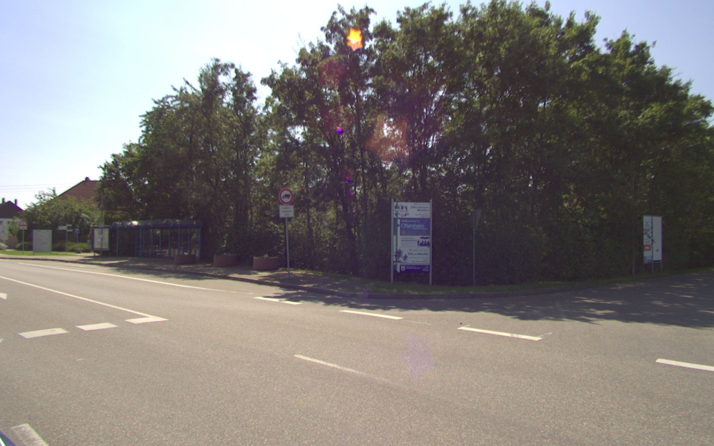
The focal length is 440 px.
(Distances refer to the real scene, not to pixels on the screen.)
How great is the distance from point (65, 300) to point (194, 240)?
22.9 m

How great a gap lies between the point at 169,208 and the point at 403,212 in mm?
20234

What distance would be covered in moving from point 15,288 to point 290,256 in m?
14.3

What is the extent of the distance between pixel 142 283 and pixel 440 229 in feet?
35.2

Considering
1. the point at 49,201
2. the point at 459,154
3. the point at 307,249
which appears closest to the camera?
the point at 459,154

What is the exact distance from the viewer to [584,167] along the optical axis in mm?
18290

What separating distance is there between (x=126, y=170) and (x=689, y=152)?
34.6m

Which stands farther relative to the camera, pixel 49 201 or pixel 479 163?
pixel 49 201

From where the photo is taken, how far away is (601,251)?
2008 centimetres

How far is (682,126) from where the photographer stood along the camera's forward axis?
66.5 ft

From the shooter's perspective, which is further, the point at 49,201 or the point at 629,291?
the point at 49,201

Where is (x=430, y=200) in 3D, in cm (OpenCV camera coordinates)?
(263, -78, 1574)

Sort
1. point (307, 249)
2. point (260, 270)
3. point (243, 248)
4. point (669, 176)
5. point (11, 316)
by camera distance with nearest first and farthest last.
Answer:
point (11, 316) → point (260, 270) → point (307, 249) → point (243, 248) → point (669, 176)

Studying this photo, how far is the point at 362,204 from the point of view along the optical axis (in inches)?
759

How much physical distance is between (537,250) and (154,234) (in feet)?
104

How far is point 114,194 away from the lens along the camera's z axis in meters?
35.2

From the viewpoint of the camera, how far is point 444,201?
15.4 metres

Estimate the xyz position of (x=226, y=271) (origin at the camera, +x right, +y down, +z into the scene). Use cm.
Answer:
(-617, 223, 2075)

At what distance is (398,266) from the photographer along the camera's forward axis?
1488 centimetres

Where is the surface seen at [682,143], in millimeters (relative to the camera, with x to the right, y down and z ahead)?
(18295, -4351, 24940)

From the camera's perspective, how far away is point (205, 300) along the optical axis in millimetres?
11443

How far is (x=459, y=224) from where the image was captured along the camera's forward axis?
15.6m

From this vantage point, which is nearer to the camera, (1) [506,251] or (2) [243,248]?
(1) [506,251]
